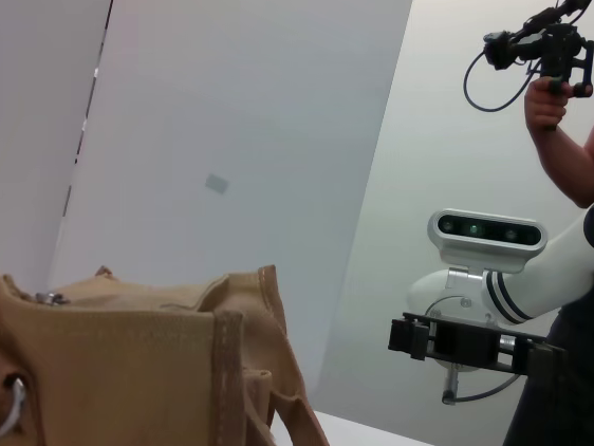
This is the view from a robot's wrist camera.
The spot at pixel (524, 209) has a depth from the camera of 1738 mm.
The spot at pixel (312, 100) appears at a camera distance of 858 mm.
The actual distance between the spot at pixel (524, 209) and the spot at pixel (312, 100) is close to 1068 mm.
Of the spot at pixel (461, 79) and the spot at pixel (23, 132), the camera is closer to the spot at pixel (23, 132).
